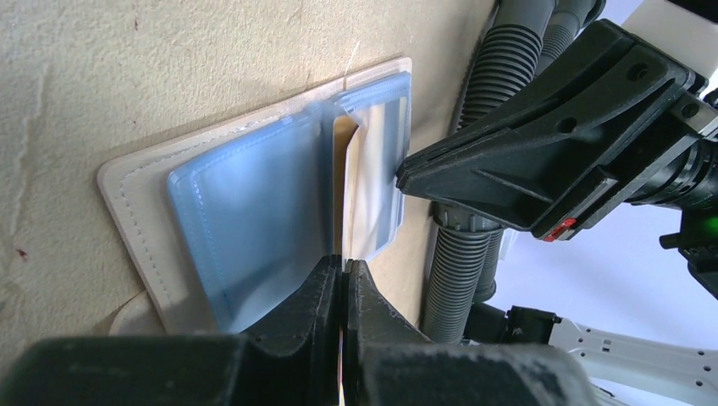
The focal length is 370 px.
Depth check: is the point at (425, 156) in front of the point at (278, 218) from the camera's point of view?
no

Report the depth value at the point at (601, 308). Reply in plain English.
Depth: 763 millimeters.

What's the depth to the point at (272, 327)? Reply in plain English.
About 77 millimeters.

i need the depth for the point at (498, 211)
Reply in plain English.
That's 209 millimeters.

Can you tell how far the point at (41, 134) is from the camera? Reply in plain English.
Roughly 77 millimeters from the viewpoint.

need distance the point at (429, 204) to the point at (601, 308)
Reply in plain English.
Roughly 670 millimeters in a straight line.

